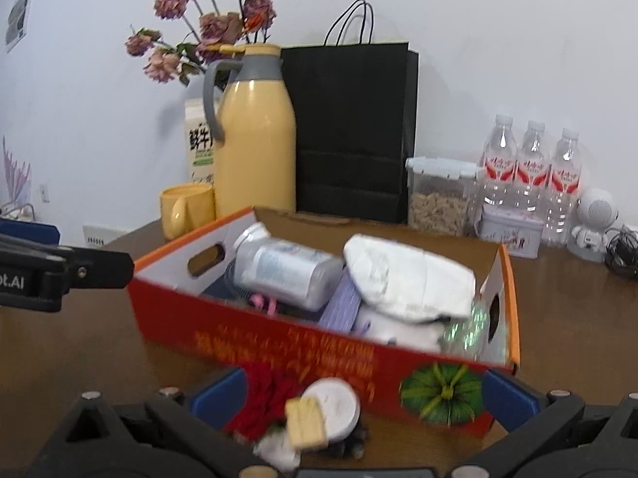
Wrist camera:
1. in this photo, which way does the red cardboard box at (395, 382) have to slide to end up at the white bottle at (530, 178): right or left?
a: right b: left
a
2. In screen terms, is the white bottle up or down from the red cardboard box at (395, 382)?
a: down b: up
b
3. Which way does the red cardboard box at (395, 382) need to move relative to the camera to reach the white bottle, farther or closer?
a: closer b: farther
b
